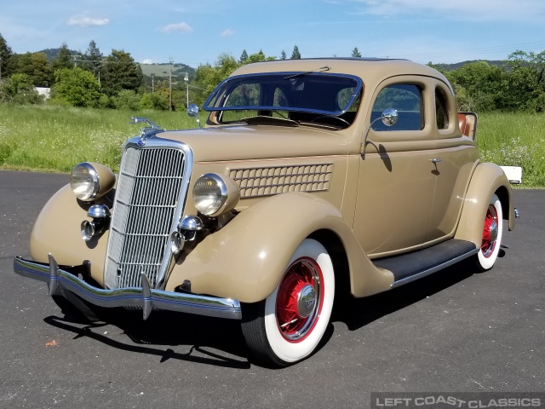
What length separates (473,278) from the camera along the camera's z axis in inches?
235

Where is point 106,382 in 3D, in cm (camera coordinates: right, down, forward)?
(-93, 99, 350)

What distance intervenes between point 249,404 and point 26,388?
1.23 metres

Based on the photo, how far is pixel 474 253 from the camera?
5.68 metres

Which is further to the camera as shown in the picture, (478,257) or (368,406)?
(478,257)

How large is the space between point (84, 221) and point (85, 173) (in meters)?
0.35

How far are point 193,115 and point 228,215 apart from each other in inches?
75.5

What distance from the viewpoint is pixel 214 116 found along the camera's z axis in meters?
5.62

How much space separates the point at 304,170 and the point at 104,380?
1843mm

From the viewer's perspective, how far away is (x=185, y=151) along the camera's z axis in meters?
3.75

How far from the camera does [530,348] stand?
13.4 ft

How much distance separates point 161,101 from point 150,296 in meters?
78.5

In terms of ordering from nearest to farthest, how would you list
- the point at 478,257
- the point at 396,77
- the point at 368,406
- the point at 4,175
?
the point at 368,406 < the point at 396,77 < the point at 478,257 < the point at 4,175

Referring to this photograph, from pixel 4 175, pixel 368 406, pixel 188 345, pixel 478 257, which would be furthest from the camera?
pixel 4 175

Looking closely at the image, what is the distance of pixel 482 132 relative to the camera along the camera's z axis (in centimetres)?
1664

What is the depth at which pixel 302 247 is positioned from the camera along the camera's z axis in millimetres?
3762

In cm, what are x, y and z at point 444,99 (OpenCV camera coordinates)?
(160, -98, 581)

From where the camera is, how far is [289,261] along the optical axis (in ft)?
11.5

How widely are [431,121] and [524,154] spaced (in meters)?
9.30

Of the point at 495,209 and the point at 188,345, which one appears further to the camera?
the point at 495,209

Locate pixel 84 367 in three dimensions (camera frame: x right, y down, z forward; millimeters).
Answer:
(-1111, 965, 3707)

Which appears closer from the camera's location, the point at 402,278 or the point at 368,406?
the point at 368,406

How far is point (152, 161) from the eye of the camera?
3852 millimetres
